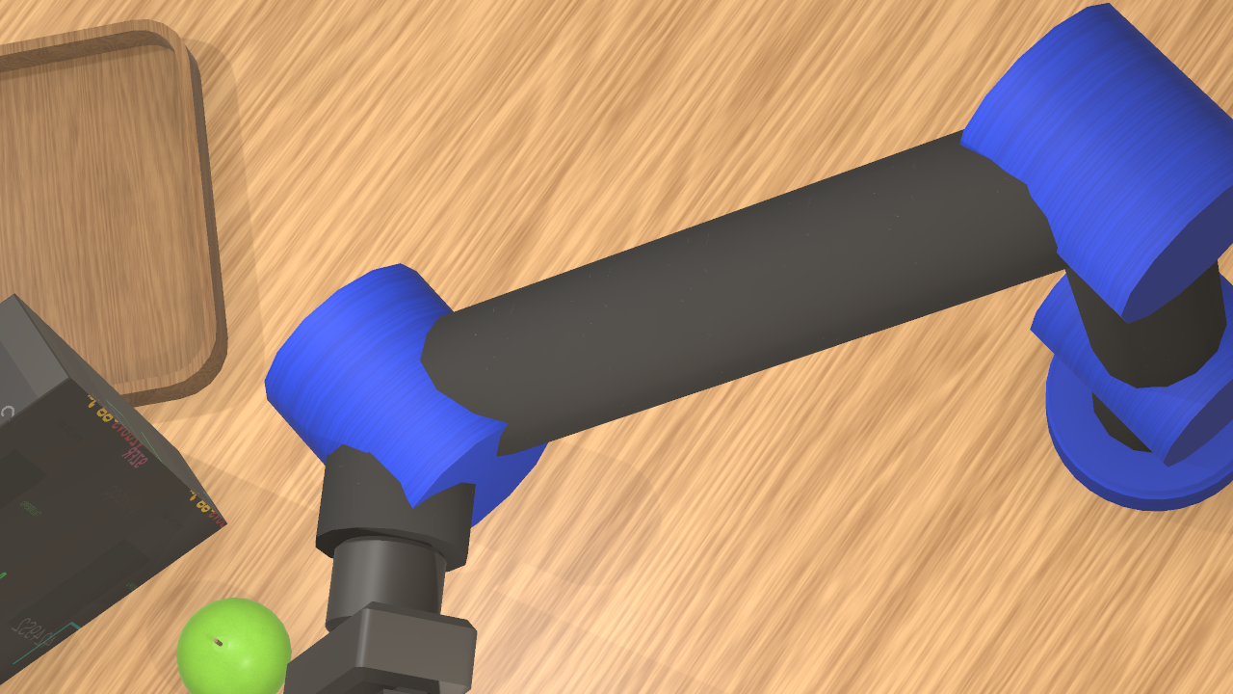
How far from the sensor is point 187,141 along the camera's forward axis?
1870 mm

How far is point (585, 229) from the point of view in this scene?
1846mm

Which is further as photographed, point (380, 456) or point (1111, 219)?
point (380, 456)

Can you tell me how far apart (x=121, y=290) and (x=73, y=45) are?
0.160 m

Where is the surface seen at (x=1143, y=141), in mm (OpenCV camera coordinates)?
(218, -85, 1270)

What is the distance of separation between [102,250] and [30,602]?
25.0 cm

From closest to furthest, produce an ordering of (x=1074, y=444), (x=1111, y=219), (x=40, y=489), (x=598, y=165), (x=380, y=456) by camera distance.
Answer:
1. (x=1111, y=219)
2. (x=380, y=456)
3. (x=40, y=489)
4. (x=1074, y=444)
5. (x=598, y=165)

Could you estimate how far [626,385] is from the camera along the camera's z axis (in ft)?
4.525

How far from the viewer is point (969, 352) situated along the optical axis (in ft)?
5.872

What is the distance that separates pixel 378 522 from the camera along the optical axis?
54.85 inches

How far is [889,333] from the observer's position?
1800 mm

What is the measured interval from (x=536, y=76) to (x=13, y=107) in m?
0.330

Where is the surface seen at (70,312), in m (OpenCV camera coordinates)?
(-0.332, -0.021, 1.874)

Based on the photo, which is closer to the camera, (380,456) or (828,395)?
(380,456)

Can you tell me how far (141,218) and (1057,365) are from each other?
22.30 inches

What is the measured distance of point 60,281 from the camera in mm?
1881

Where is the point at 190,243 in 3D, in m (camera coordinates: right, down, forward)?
(-0.260, -0.063, 1.876)

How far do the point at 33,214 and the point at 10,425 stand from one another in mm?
382

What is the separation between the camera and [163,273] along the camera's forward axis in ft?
6.144

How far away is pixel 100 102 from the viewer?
1.913m

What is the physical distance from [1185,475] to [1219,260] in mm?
144

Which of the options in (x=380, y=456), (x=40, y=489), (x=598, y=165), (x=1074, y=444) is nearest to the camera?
(x=380, y=456)
